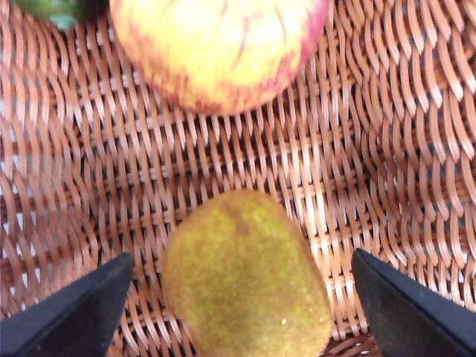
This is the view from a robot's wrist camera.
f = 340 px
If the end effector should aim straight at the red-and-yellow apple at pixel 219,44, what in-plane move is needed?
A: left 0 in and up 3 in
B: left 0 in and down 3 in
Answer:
A
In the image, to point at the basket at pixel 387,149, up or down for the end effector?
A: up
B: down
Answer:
A
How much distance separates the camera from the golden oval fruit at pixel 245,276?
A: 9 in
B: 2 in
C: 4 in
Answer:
C
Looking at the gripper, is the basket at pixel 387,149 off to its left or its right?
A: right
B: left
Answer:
A
